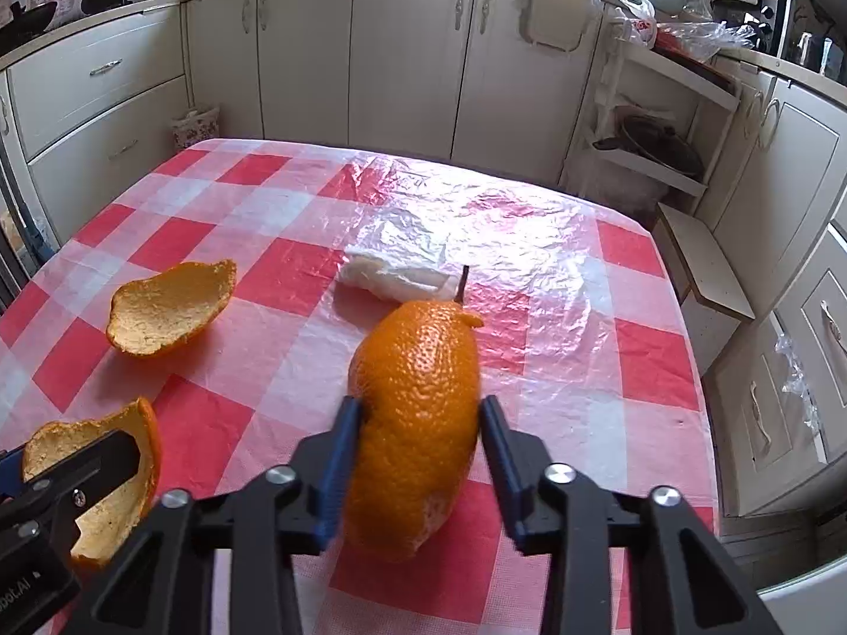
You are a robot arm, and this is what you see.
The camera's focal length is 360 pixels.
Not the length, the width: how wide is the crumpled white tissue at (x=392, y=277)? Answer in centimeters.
1.9
